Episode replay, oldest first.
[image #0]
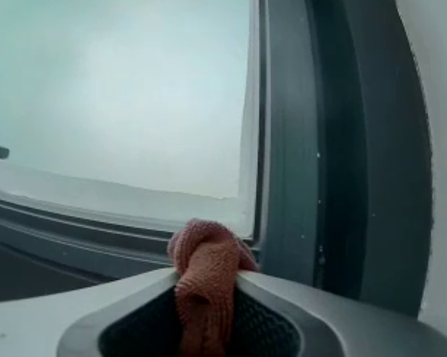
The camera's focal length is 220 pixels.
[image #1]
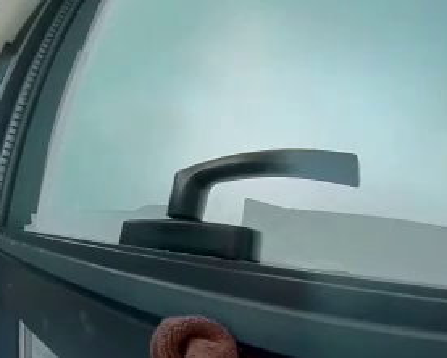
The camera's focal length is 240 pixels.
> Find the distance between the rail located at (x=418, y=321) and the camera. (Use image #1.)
0.065 m
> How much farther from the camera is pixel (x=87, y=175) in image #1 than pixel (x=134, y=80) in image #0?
0.087 m
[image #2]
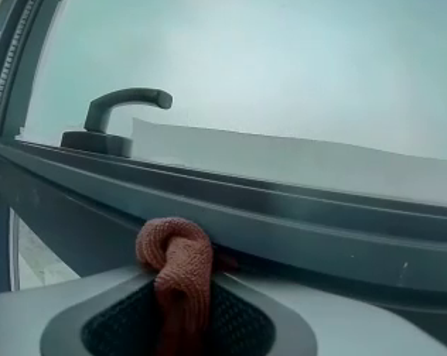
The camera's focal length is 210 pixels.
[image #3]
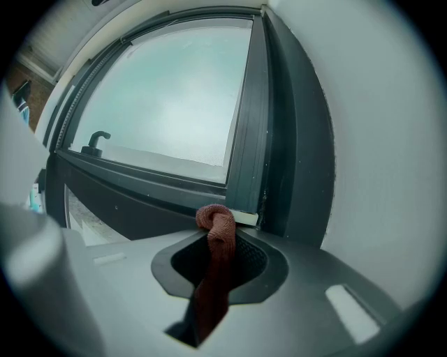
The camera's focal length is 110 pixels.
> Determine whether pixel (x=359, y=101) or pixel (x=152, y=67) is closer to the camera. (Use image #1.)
Pixel (x=359, y=101)
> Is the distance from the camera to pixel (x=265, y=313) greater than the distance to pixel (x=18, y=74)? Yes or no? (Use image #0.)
No
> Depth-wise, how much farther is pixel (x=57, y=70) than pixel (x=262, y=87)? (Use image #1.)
0.230 m
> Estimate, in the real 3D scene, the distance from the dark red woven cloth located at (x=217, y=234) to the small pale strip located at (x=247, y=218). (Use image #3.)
0.029 m
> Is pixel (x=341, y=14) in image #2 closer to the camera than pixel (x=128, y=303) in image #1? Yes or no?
No
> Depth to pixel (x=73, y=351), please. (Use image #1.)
0.136 m
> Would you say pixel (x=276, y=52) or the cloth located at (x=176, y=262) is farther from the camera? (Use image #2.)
Pixel (x=276, y=52)
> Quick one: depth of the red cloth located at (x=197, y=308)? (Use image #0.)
0.084 m
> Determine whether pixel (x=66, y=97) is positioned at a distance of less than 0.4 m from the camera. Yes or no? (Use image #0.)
Yes
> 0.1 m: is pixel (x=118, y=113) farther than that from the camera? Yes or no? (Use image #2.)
Yes
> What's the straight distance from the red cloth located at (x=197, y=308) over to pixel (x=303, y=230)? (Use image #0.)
0.071 m
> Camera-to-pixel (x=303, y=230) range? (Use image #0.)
0.120 m
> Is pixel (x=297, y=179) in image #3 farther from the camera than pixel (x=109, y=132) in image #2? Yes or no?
No
